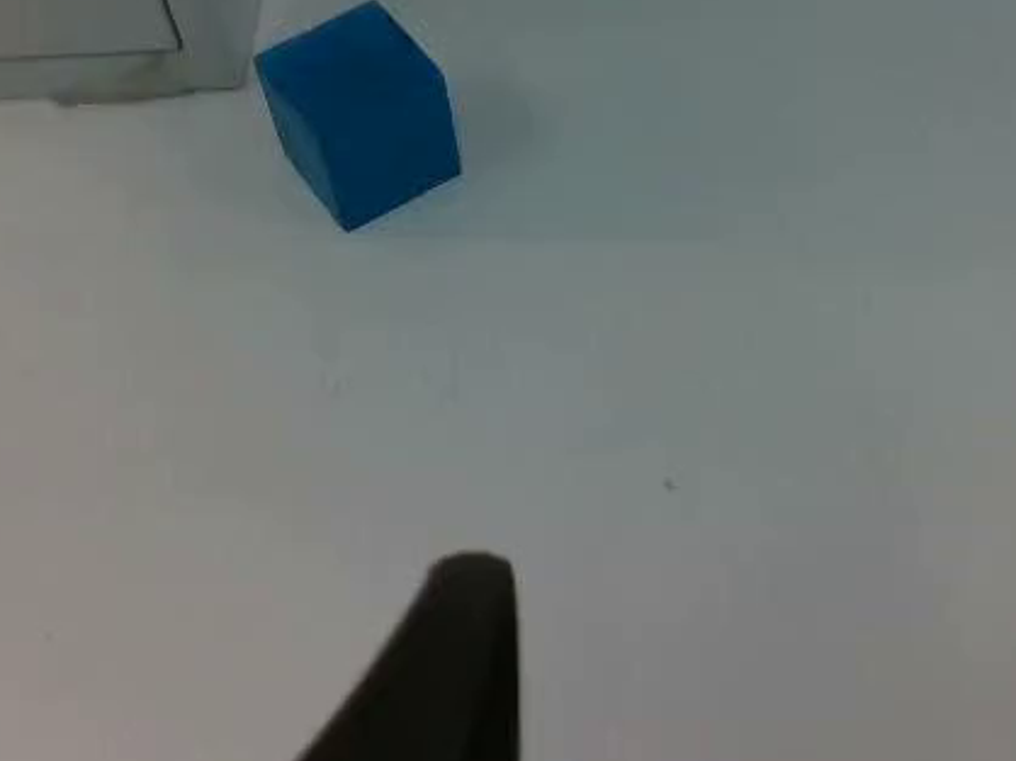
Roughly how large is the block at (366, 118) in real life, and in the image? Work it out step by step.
Physical size ≈ 6.8 cm
Endpoints: (319, 24), (407, 200)
Apparent size = sqrt((407 - 319)^2 + (200 - 24)^2) = 197 px
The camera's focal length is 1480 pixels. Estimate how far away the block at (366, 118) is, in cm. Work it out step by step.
Distance from the camera = focal length * physical size / apparent size = 1480 * 6.8 / 197 = 51.1 cm
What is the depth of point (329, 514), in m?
0.453
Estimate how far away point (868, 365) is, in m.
0.479
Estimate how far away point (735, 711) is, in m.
0.407
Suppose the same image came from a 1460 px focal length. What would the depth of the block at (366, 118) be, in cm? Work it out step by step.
Distance from the camera = focal length * physical size / apparent size = 1460 * 6.8 / 197 = 50.4 cm
